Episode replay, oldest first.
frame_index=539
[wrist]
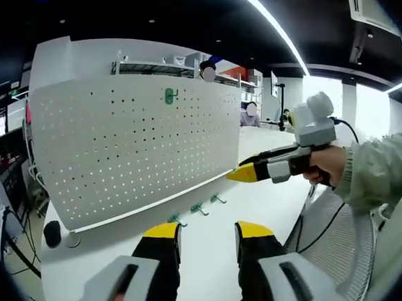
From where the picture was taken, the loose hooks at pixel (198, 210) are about 40 centimeters away.
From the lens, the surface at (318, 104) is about 15 centimeters away.
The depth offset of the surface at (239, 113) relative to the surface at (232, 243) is 33 centimeters.
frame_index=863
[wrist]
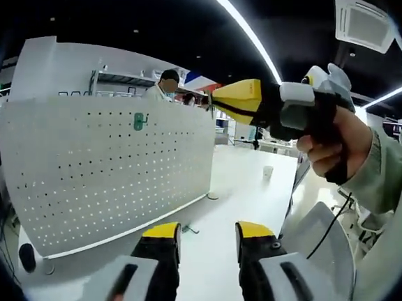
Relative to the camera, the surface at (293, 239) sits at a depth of 28 centimeters.
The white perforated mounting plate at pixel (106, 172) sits 29 centimeters from the camera.
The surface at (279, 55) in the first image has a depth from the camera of 344 centimeters.
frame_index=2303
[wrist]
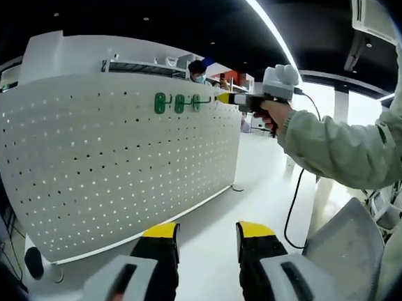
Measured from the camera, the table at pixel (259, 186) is 60 centimeters away.
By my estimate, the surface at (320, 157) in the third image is 20 centimeters from the camera.
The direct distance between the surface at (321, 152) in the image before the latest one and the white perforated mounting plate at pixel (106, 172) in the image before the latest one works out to 39 centimeters.
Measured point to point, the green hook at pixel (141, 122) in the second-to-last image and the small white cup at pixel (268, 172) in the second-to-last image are 80 centimeters apart.
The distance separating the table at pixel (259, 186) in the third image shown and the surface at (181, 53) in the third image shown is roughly 357 centimeters.
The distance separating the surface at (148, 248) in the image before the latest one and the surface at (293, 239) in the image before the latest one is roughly 39 centimeters.
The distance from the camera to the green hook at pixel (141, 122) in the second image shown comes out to 34 centimeters.
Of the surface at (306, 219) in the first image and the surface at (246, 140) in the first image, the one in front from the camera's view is the surface at (306, 219) in the first image.
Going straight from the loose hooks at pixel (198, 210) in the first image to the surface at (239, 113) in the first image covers 42 centimeters.
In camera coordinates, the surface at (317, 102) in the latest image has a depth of 406 centimeters.
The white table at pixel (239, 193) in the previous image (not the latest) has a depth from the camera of 67 centimeters.
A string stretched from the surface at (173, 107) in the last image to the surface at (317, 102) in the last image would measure 605 centimeters.
